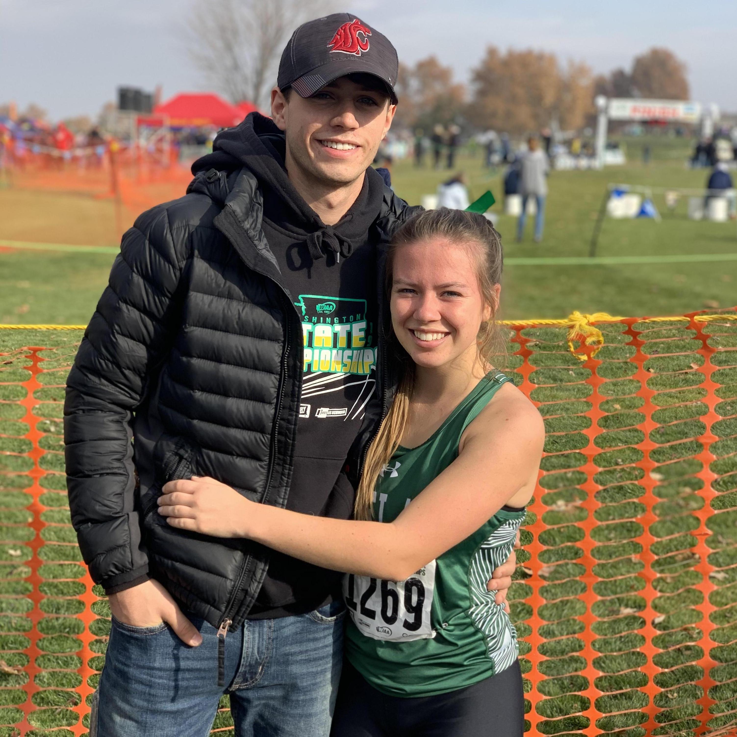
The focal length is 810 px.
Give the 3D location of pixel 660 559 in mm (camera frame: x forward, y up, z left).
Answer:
(4691, -1109, -1696)

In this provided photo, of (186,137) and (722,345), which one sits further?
(186,137)

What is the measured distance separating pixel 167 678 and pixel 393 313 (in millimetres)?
1083

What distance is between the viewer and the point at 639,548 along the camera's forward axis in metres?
4.64

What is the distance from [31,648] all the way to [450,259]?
2471 mm

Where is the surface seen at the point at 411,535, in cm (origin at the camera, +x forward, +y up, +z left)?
(190, -39, -10)

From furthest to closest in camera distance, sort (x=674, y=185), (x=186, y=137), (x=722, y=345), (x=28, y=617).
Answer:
(x=186, y=137), (x=674, y=185), (x=28, y=617), (x=722, y=345)

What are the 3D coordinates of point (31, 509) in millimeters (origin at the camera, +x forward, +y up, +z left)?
(3441, -599, 1434)

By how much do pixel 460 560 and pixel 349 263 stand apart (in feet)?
2.72

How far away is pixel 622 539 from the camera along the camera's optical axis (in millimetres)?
4672

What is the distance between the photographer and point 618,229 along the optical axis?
2022 cm

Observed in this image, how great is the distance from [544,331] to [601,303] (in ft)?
27.7

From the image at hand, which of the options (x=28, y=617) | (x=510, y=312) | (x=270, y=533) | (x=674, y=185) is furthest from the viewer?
(x=674, y=185)

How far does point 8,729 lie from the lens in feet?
11.2

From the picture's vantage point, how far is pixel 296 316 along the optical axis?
1980 mm

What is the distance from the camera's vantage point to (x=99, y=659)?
11.1ft

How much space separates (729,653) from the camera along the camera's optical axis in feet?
12.9

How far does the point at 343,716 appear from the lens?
2.21 meters

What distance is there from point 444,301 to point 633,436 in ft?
5.81

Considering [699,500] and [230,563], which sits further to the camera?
[699,500]

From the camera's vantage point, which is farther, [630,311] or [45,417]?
[630,311]

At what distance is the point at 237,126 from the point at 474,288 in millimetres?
791

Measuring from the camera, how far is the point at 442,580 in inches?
80.7
